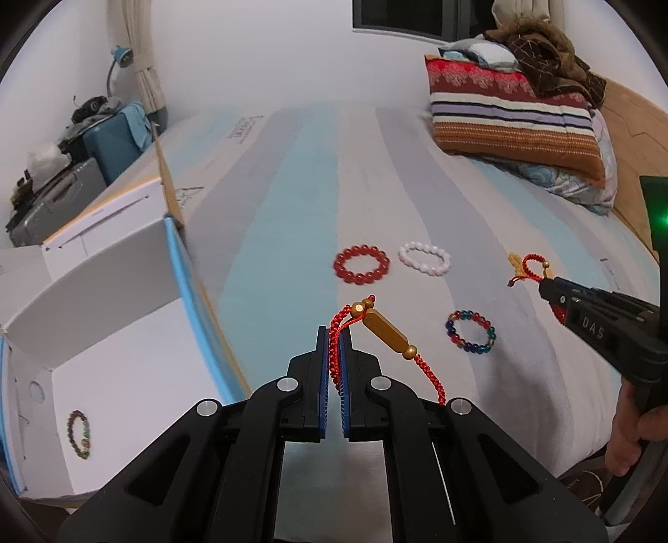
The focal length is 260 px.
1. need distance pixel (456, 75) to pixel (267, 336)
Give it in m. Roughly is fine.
0.96 m
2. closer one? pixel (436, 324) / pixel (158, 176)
Pixel (436, 324)
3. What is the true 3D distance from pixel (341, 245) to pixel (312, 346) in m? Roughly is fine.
0.17 m
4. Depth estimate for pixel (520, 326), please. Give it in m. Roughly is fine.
0.28 m
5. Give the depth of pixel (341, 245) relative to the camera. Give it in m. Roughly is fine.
0.38 m
